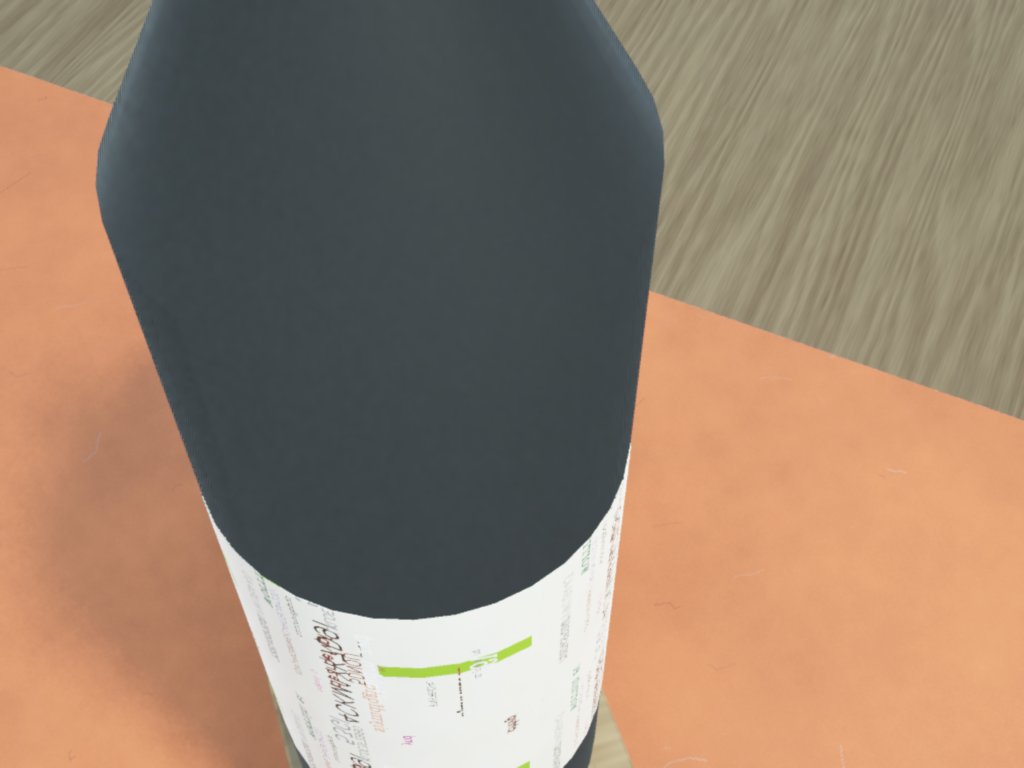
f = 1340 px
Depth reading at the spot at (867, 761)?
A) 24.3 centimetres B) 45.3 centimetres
B)
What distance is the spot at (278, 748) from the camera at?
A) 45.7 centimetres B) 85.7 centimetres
A)
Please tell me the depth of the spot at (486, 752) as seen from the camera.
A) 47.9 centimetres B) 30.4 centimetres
B)
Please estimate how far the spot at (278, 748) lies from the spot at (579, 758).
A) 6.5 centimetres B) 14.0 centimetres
B)
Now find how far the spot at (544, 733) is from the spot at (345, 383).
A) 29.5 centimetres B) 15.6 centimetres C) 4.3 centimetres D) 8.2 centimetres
B)
